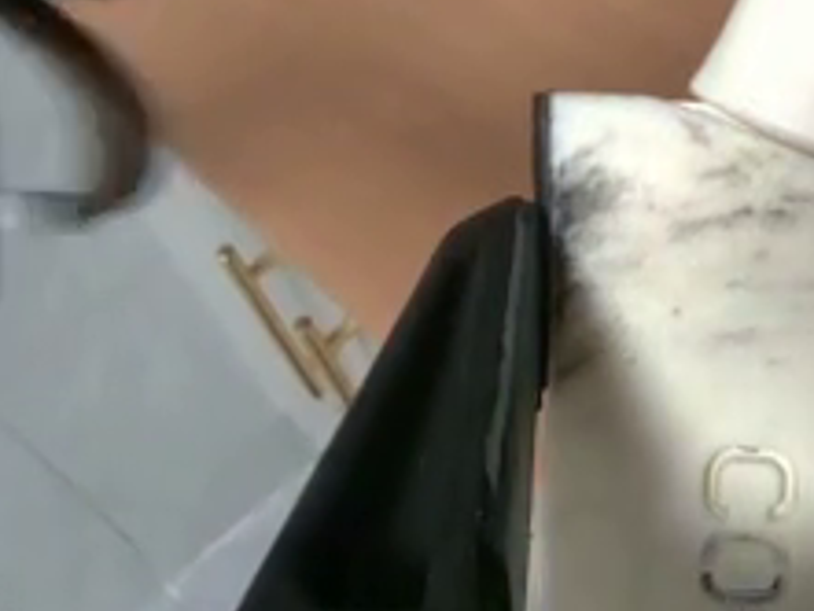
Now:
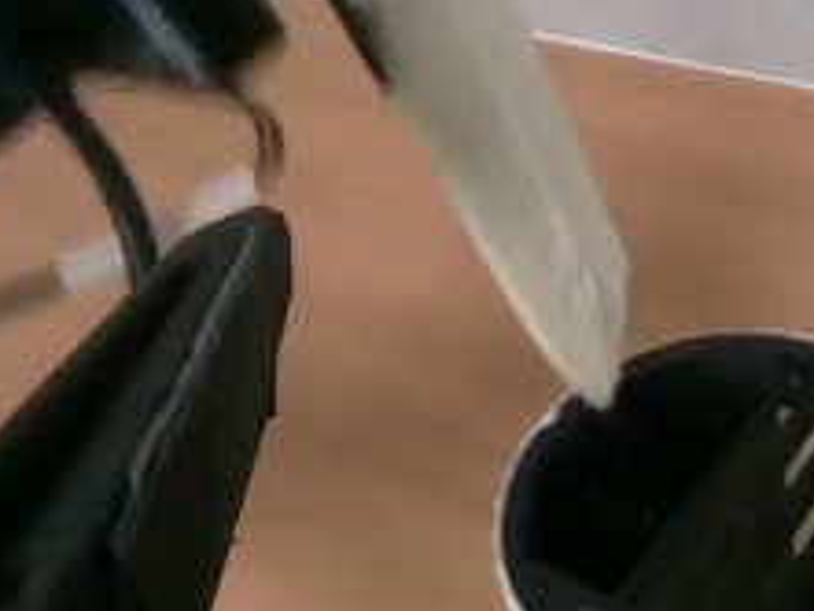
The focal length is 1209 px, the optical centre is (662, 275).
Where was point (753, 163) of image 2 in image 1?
out of view
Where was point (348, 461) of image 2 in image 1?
hidden
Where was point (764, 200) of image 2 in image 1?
out of view
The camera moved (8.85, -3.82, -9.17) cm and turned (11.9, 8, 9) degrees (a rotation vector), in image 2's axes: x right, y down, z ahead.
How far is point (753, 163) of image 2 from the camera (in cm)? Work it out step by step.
In image 1: out of view, so can't triangulate
Estimated depth ~ 89.0 cm
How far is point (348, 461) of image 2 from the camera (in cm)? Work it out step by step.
In image 1: hidden, so can't triangulate
Estimated depth ~ 71.8 cm
